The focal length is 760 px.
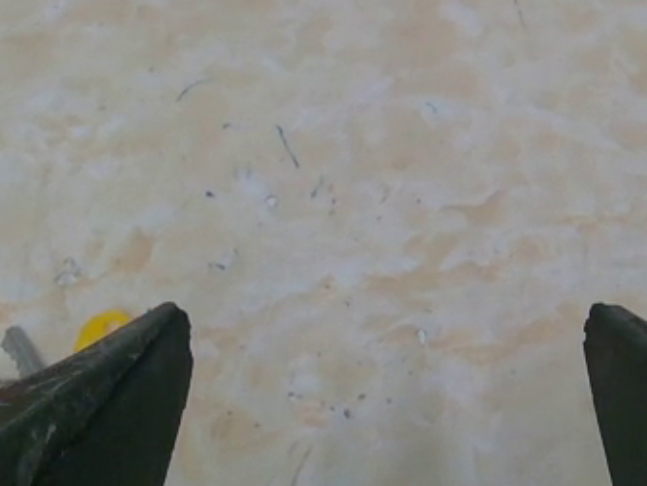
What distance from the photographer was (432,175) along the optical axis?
31.4cm

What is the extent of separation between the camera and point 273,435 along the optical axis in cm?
26.8

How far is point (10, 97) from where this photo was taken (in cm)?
35.1

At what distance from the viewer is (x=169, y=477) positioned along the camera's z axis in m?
0.264

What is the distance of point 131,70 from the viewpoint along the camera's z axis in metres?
0.354

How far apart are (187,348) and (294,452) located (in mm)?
125

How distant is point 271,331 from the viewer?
0.940 feet

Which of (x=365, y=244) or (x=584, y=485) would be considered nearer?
(x=584, y=485)

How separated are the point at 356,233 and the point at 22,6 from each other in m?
0.208

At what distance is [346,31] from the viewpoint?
35.7cm

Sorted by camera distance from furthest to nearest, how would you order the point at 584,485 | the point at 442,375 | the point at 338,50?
the point at 338,50, the point at 442,375, the point at 584,485

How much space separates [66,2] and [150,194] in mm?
126

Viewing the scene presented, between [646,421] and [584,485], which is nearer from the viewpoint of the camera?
[646,421]

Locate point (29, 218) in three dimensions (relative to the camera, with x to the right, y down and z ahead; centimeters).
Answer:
(-11.8, -1.0, 31.9)

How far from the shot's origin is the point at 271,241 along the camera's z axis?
0.305 meters

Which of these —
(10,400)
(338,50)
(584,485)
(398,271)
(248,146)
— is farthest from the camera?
(338,50)

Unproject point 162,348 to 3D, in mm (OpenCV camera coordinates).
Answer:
(-27, 18, 132)

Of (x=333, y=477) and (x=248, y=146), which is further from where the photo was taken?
(x=248, y=146)

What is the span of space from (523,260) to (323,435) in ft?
0.335

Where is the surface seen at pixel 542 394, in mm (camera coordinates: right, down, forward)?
(79, 55, 266)

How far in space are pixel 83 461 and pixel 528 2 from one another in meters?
0.325

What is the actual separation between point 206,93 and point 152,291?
0.098 m

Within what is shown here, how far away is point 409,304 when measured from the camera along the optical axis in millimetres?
287
